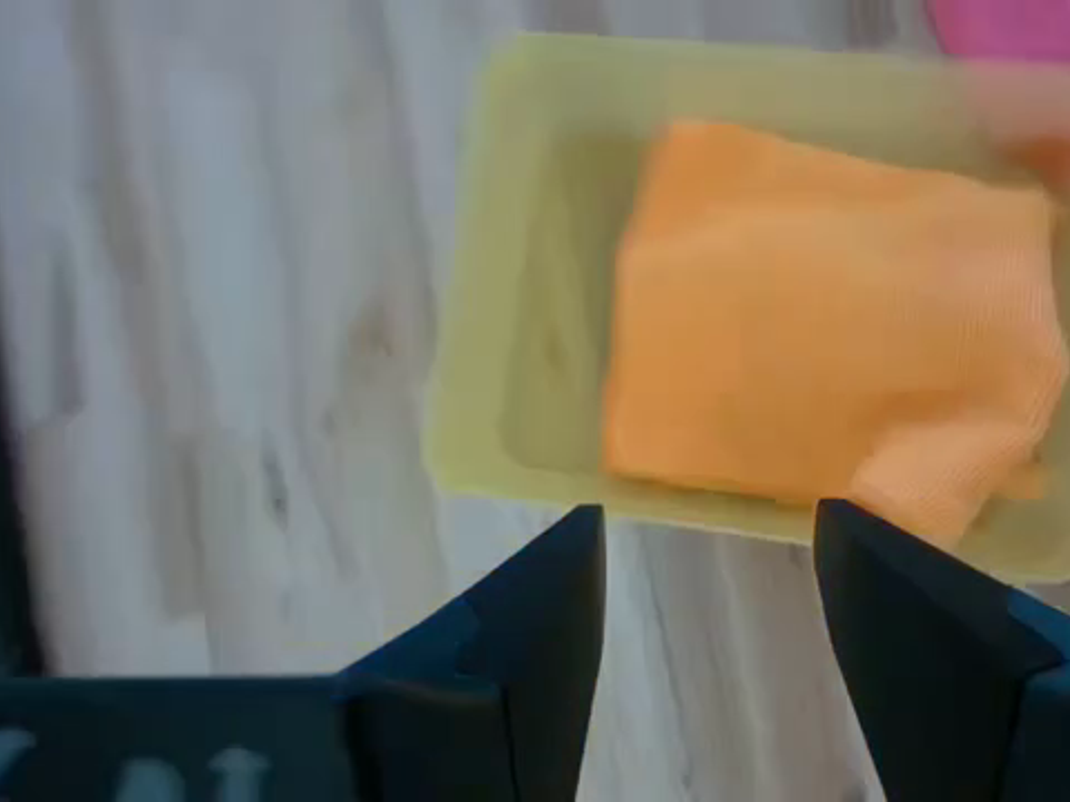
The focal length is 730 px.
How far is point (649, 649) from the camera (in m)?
0.335
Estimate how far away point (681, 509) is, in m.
0.324
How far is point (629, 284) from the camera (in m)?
0.326
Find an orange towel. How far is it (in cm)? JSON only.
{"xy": [839, 364], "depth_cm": 29.0}
